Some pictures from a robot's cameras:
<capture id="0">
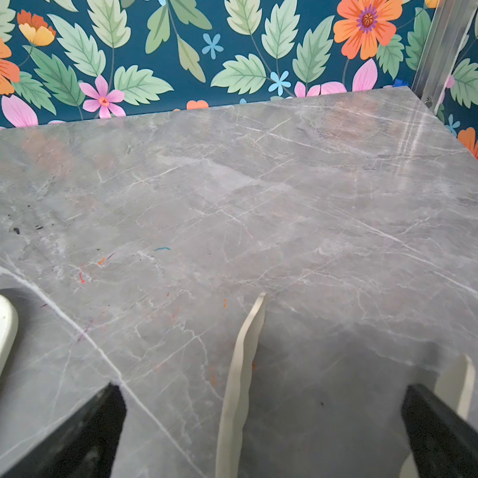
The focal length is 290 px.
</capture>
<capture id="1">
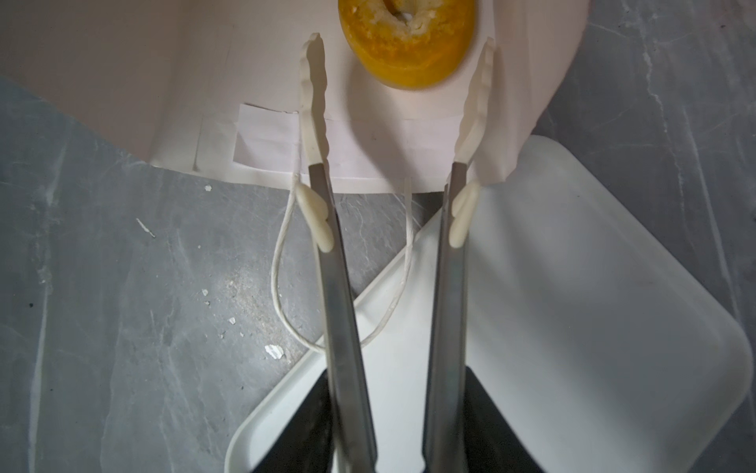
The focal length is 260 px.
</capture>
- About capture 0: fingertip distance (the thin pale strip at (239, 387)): 75mm
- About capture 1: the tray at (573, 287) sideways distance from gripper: right 126mm
